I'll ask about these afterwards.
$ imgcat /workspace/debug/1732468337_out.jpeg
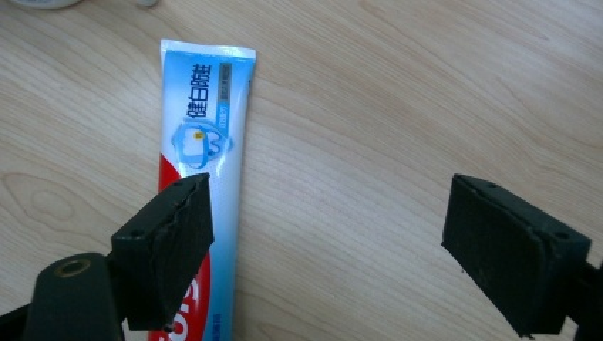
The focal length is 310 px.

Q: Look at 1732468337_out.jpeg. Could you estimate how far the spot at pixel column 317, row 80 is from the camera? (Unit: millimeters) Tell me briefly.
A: 210 millimetres.
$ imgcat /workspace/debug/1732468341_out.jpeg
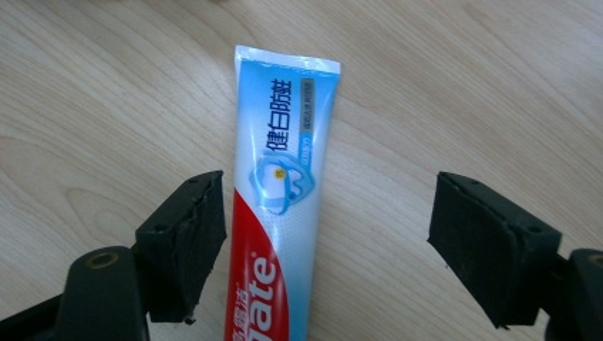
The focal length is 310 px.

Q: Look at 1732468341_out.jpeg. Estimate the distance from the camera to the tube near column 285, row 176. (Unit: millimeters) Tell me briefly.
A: 148 millimetres.
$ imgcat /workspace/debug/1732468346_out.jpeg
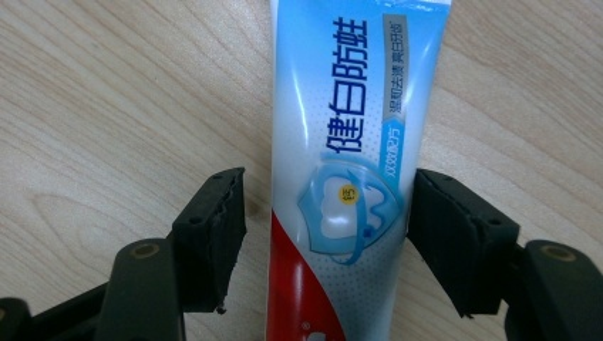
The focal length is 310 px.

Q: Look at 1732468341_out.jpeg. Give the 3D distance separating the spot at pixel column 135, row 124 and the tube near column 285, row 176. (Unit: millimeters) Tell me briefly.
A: Just about 90 millimetres.
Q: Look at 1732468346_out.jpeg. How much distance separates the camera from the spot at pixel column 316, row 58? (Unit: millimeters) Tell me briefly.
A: Its depth is about 89 millimetres.
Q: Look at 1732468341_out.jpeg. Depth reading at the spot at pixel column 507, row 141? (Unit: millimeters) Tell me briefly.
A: Depth: 185 millimetres.
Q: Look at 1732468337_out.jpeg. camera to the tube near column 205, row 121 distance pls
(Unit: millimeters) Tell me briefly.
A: It's roughly 171 millimetres from the lens.
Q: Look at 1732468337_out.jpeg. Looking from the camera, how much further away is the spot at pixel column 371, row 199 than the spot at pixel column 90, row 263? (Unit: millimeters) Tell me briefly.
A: 131 millimetres, approximately.
